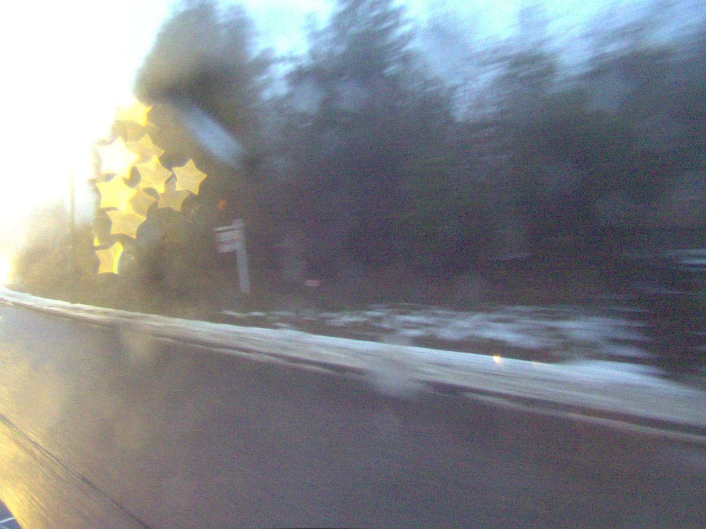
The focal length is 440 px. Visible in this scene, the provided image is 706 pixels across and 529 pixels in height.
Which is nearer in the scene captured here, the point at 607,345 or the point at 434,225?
the point at 607,345

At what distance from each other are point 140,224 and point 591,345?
1226 centimetres

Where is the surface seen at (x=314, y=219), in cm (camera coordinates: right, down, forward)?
(-96, -108, 1081)

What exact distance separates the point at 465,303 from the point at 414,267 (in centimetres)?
154

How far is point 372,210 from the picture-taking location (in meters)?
9.57

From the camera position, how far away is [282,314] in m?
10.3

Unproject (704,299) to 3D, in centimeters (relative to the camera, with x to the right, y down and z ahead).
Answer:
(482, 46, 645)

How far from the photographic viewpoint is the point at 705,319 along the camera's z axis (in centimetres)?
616

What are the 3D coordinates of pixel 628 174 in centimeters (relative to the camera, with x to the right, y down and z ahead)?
(350, -112, 591)

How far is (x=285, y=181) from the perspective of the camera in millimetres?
10909

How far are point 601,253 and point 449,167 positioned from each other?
2886mm

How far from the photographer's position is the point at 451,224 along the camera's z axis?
28.3 feet

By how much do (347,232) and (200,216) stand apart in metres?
4.53

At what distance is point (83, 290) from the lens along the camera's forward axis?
1960 cm

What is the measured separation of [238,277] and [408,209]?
621cm

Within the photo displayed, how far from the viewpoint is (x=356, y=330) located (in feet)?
28.0

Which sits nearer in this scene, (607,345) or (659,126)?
(659,126)

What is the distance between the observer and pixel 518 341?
6.80 meters

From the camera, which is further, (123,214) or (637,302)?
(123,214)

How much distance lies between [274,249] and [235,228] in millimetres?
1174

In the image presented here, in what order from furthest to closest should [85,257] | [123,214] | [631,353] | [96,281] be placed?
[85,257], [96,281], [123,214], [631,353]

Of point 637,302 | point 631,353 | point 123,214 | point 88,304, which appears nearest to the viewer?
point 631,353

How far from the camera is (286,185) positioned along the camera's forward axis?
11.2 meters
